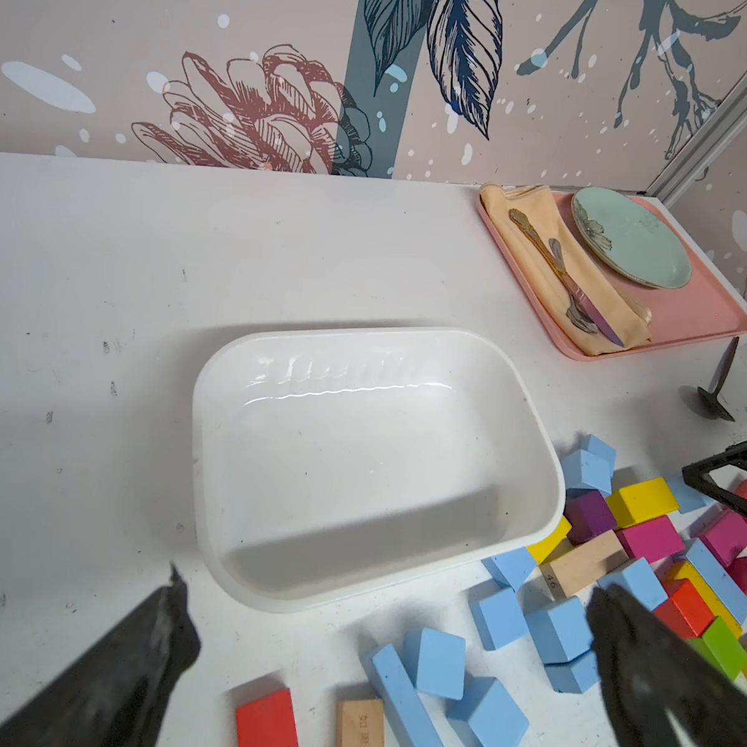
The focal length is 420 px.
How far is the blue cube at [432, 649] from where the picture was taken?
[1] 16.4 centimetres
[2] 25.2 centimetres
[2]
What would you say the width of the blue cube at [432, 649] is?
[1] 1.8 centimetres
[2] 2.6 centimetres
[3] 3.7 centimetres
[3]
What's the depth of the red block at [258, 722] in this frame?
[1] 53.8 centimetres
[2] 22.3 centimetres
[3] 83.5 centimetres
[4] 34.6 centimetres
[2]
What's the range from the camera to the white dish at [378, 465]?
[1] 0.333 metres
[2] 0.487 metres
[1]
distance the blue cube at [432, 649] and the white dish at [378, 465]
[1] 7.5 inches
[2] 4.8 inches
[2]
